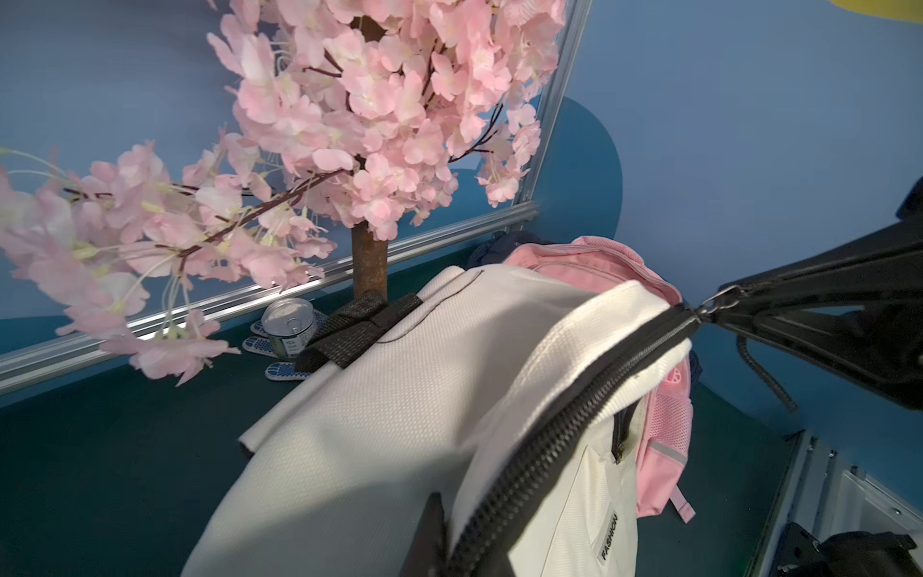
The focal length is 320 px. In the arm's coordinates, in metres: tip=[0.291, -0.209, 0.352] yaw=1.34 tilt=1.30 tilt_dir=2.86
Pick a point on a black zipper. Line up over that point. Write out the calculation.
Black zipper: at (505, 511)
Spot straight below the gripper: (457, 487)
Offset right in the image ~ 0.005 m
Offset up in the image ~ -0.014 m
Image right, in the arm's axes = (cos(yaw), sin(yaw)) = (cos(1.34), sin(1.34)) = (0.229, 0.973)
Image up, in the arm's axes = (-sin(yaw), cos(yaw)) = (-0.973, 0.229)
Move = offset right * image right + offset up * image up = 0.005 * (0.229, 0.973) + (-0.014) * (-0.973, 0.229) = (0.015, 0.002) m
New position = tip + move = (0.291, -0.209) + (0.015, 0.002) = (0.306, -0.207) m
Distance to move = sqrt(0.015**2 + 0.002**2) = 0.015 m
Lined up before the move (within 0.02 m)? 0.015 < 0.02, so yes
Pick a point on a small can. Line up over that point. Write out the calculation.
Small can: at (290, 327)
Spot straight below the gripper: (457, 487)
Offset right in the image ~ -0.200 m
Offset up in the image ~ 0.288 m
Image right, in the arm's axes = (cos(yaw), sin(yaw)) = (cos(1.34), sin(1.34)) = (0.229, 0.973)
Image up, in the arm's axes = (-sin(yaw), cos(yaw)) = (-0.973, 0.229)
Move = offset right * image right + offset up * image up = -0.200 * (0.229, 0.973) + 0.288 * (-0.973, 0.229) = (-0.326, -0.129) m
New position = tip + move = (0.291, -0.209) + (-0.326, -0.129) = (-0.035, -0.338) m
Distance to move = sqrt((-0.326)**2 + (-0.129)**2) = 0.351 m
Lined up before the move (within 0.02 m)? 0.351 >= 0.02, so no
